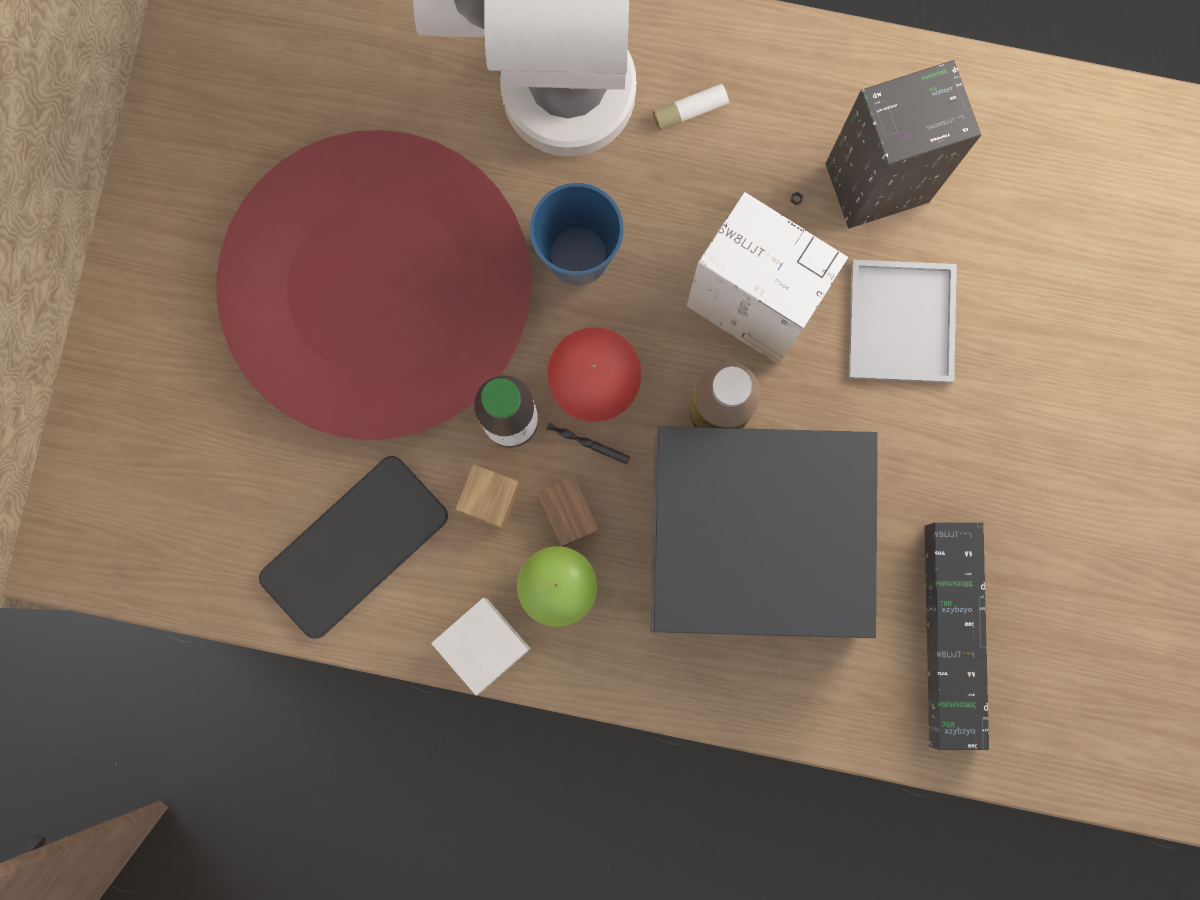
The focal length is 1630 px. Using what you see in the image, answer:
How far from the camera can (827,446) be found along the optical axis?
1305 millimetres

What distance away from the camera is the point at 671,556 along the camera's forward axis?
1296 mm

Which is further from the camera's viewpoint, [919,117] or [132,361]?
[132,361]

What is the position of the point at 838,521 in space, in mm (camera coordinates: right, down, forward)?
(190, 57, 1299)

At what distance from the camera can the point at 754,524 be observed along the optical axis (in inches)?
51.12

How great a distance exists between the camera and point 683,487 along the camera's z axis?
51.25 inches

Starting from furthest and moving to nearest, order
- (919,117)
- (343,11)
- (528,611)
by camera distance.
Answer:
(343,11) → (528,611) → (919,117)

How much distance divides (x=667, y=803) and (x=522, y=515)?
0.83m

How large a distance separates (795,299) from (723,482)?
0.16 metres

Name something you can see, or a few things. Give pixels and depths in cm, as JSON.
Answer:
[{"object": "phone", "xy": [353, 547], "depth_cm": 138.4}, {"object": "plate", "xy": [373, 284], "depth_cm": 141.3}]

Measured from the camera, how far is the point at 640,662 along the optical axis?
4.533ft

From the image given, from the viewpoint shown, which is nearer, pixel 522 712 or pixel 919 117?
pixel 919 117

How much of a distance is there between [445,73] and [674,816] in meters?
1.07

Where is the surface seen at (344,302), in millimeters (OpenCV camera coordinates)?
(-221, -127, 1411)

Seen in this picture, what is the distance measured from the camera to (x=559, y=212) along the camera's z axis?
137.3 cm

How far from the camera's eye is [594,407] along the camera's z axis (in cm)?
134.4

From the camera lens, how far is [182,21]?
1443mm

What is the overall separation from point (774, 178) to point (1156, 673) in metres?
0.53
